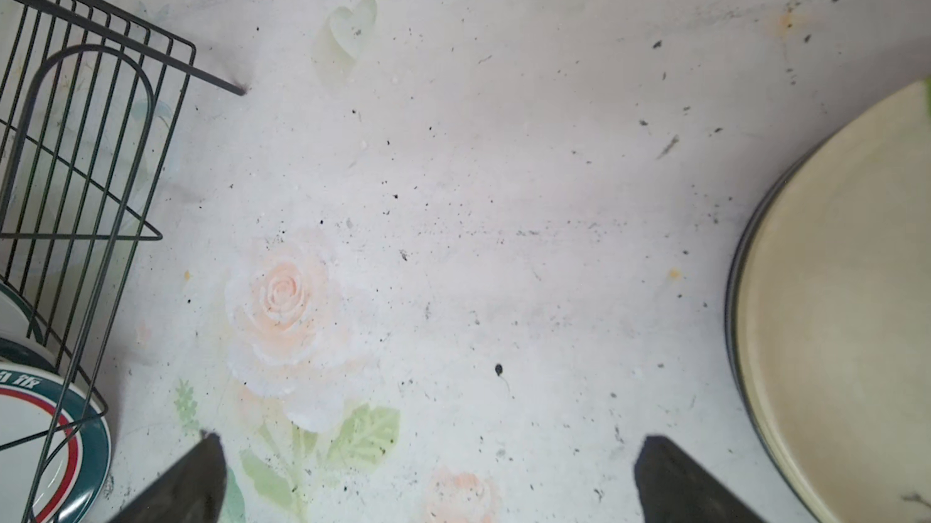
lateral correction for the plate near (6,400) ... left
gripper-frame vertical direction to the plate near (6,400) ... down
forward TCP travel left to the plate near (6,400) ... 128 mm
